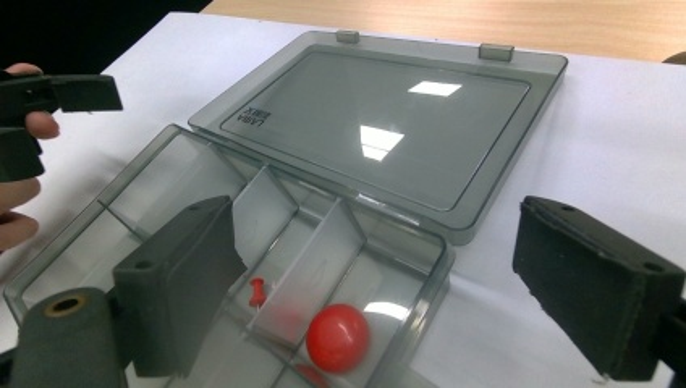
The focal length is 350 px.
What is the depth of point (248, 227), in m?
0.180
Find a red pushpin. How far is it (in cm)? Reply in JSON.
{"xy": [258, 282], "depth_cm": 18.1}
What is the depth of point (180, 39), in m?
0.404
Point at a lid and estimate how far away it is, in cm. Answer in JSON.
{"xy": [397, 117], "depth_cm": 22.0}
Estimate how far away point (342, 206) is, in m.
0.152
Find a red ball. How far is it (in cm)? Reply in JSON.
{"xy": [337, 340], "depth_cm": 14.7}
